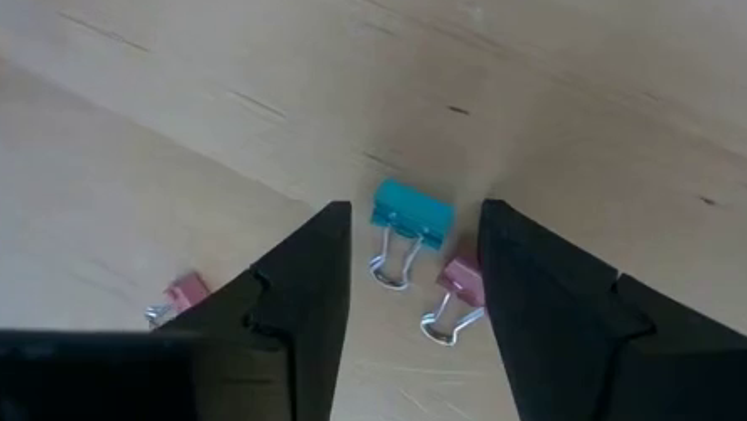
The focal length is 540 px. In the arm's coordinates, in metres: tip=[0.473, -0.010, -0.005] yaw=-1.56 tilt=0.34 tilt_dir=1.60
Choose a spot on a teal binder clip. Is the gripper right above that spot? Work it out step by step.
Teal binder clip: at (411, 218)
Where the gripper would land: (418, 225)
Offset right in the picture ≈ 0.000 m
Offset up in the picture ≈ 0.006 m
Picture right, in the arm's axes = (cos(yaw), sin(yaw)) = (cos(-1.56), sin(-1.56)) = (0.011, -1.000)
Picture up, in the arm's axes = (-sin(yaw), cos(yaw)) = (1.000, 0.011)
Move = offset right × picture right + offset up × picture up = 0.000 × (0.011, -1.000) + 0.006 × (1.000, 0.011) = (0.006, 0.000) m
Goal = tip + move = (0.473, -0.010) + (0.006, 0.000) = (0.479, -0.010) m
Distance to move = √(0.006² + 0.000²) = 0.006 m
Lined up (within 0.02 m)? 0.006 < 0.02, so yes
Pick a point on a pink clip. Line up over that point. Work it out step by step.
Pink clip: at (456, 285)
Where the gripper would land: (418, 225)
Offset right in the picture ≈ 0.009 m
Offset up in the picture ≈ -0.009 m
Picture right, in the arm's axes = (cos(yaw), sin(yaw)) = (cos(-1.56), sin(-1.56)) = (0.011, -1.000)
Picture up, in the arm's axes = (-sin(yaw), cos(yaw)) = (1.000, 0.011)
Move = offset right × picture right + offset up × picture up = 0.009 × (0.011, -1.000) + (-0.009) × (1.000, 0.011) = (-0.009, -0.009) m
Goal = tip + move = (0.473, -0.010) + (-0.009, -0.009) = (0.464, -0.019) m
Distance to move = √((-0.009)² + (-0.009)²) = 0.013 m
Lined up before moving (within 0.02 m)? 0.013 < 0.02, so yes
